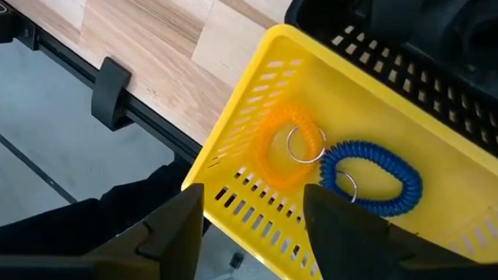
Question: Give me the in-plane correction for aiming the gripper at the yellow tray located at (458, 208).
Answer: The move is 11.9 cm right and 3.8 cm down.

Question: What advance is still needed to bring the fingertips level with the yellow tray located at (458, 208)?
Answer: About 5.1 cm along the axis.

